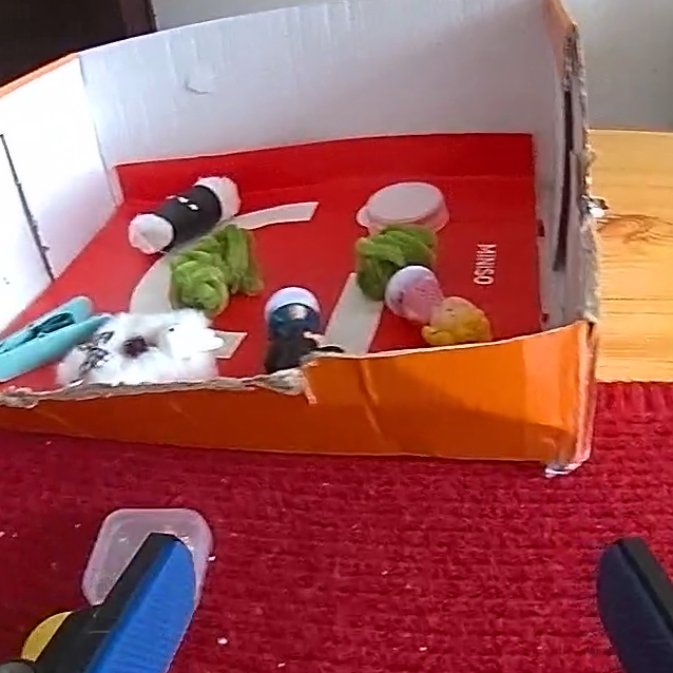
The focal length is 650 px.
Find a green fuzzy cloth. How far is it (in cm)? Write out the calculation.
Location: (217, 270)
Endpoints: (171, 299), (253, 251)
Size in pixels = sqrt((253 - 171)**2 + (299 - 251)**2) = 95 px
True size ~ 4.1 cm
Depth = focal length * true size / size in pixels = 650 * 4.1 / 95 = 28.1 cm
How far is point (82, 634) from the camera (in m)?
0.080
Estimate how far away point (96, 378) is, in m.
0.218
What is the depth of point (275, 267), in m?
0.305
